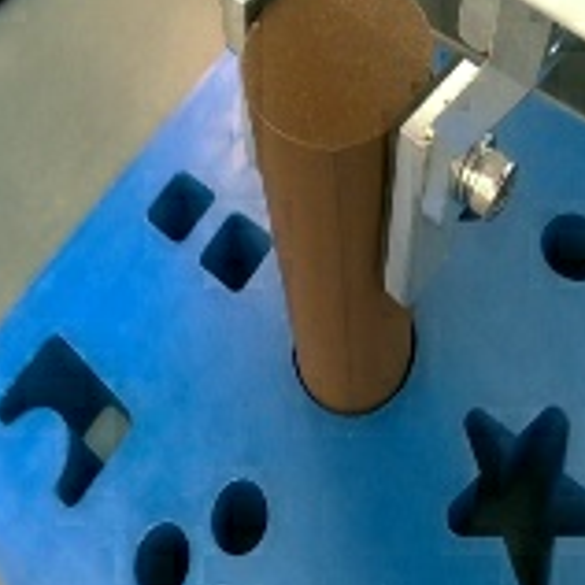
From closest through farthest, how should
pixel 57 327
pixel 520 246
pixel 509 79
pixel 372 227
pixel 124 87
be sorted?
pixel 509 79
pixel 372 227
pixel 520 246
pixel 57 327
pixel 124 87

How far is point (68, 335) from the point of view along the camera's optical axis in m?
0.225

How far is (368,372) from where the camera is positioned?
17.0cm

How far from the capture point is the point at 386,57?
119mm

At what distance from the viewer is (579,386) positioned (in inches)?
7.12

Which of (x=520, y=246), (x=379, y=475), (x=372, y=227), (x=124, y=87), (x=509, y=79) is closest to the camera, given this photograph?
(x=509, y=79)

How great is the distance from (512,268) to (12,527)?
185 mm

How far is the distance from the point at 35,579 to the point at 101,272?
0.091m

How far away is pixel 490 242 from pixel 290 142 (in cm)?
12.0

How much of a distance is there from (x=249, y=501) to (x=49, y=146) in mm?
235

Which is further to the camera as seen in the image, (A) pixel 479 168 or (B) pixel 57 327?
(B) pixel 57 327

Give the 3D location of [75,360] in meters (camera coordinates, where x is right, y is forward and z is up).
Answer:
(-0.085, 0.228, -0.020)

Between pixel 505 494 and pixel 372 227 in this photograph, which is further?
pixel 505 494

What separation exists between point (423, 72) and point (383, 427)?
3.82 inches

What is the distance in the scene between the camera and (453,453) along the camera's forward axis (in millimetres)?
179

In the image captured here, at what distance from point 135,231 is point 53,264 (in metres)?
0.035

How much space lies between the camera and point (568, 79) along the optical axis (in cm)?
29.0

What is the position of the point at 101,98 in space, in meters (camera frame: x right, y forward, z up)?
(-0.117, 0.361, 0.089)

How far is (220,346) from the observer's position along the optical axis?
0.211m

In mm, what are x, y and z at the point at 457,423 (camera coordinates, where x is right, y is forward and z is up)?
(53, 183, -32)

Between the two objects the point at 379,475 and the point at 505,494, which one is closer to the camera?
the point at 379,475

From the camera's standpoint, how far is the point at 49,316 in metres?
0.230

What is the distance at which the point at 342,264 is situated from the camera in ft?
0.445
